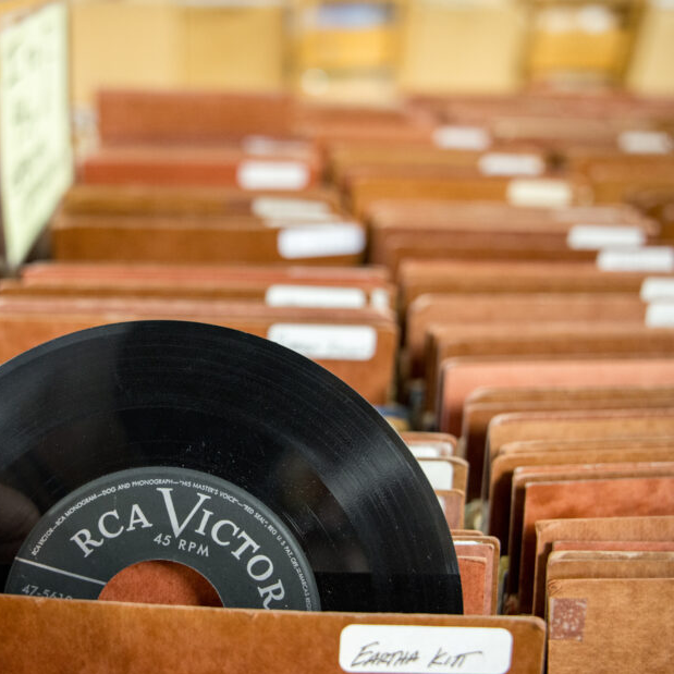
Prompt: How far do you reckon the white label sticker @ (427, 649) is from the rca victor label @ (166, 535) in centimeters? Tell me briefly.
Response: Approximately 8cm.

Prompt: Taking depth into account, what's the distance between the spot at (87, 376) and the spot at (566, 530) in centimeters? Tell me briefly.
Response: Just about 15cm.

Prompt: How far is the spot at (598, 421) away from the spot at (92, 586) in centimeters? Tell me briefly.
Response: Around 18cm.

Prompt: Please report the distance between the lens and the spot at (598, 421). Give it in centimeters. Tell me briefly.
Response: That's 31cm.

